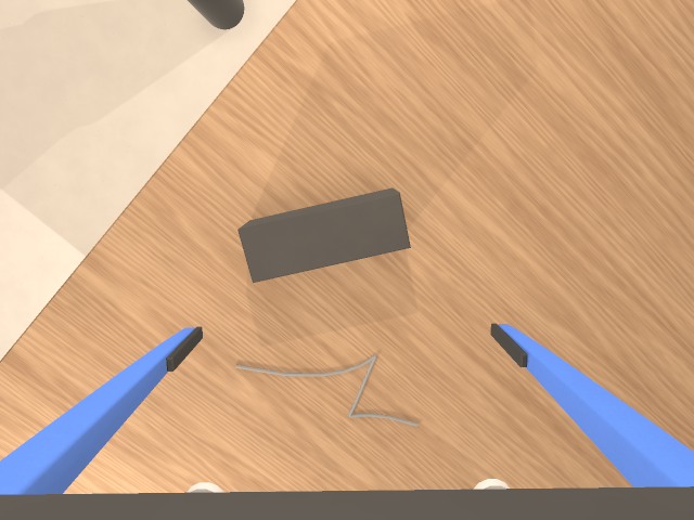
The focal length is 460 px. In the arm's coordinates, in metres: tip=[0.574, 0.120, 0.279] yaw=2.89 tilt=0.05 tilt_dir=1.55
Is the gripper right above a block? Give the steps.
Block: at (324, 235)
Where the gripper would land: (342, 221)
Gap right in the picture ≈ -0.015 m
Gap up in the picture ≈ -0.012 m
Picture right, in the arm's axes = (cos(yaw), sin(yaw)) = (cos(2.89), sin(2.89)) = (-0.969, 0.249)
Picture up, in the arm's axes = (-sin(yaw), cos(yaw)) = (-0.249, -0.969)
Move = gap right * picture right + gap up * picture up = -0.015 * (-0.969, 0.249) + (-0.012) * (-0.249, -0.969) = (0.018, 0.008) m
New position = tip + move = (0.574, 0.120) + (0.018, 0.008) = (0.592, 0.128) m
Length of the move = sqrt(0.018^2 + 0.008^2) = 0.01970 m
Lined up (within 0.02 m)? 0.01970 < 0.02, so yes
